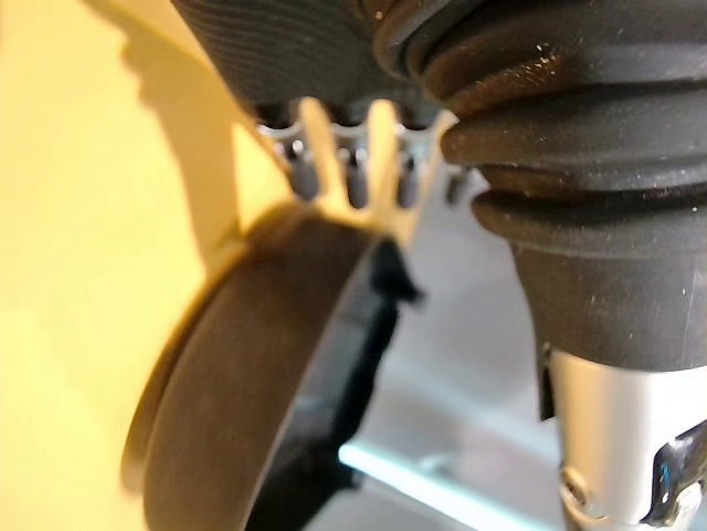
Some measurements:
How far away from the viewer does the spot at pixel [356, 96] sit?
around 103 millimetres
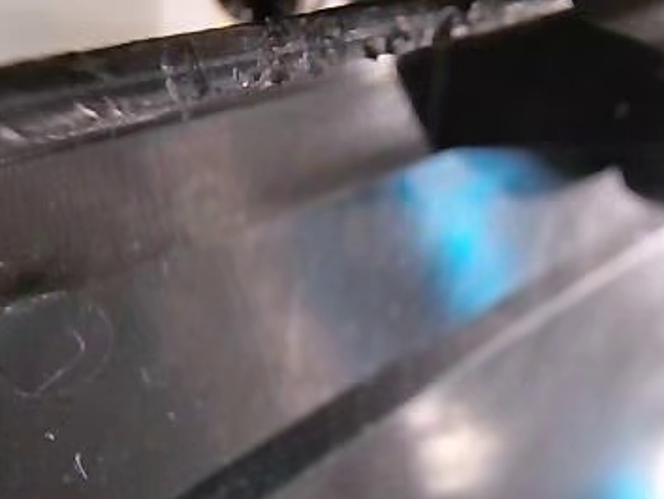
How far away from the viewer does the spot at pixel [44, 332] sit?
around 63 millimetres
